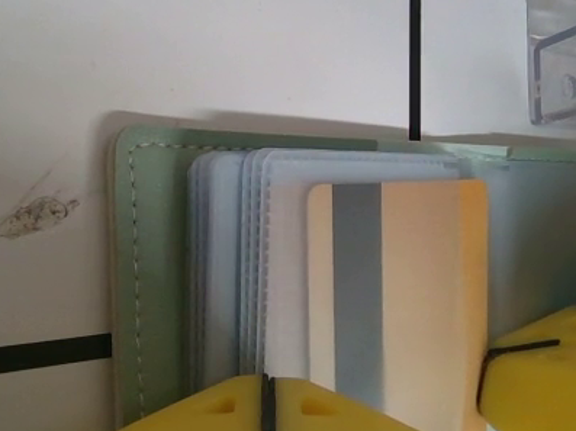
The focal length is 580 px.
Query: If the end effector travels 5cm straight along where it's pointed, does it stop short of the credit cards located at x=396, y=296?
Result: no
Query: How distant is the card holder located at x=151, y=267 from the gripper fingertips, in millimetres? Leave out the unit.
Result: 30
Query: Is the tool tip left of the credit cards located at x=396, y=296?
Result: yes
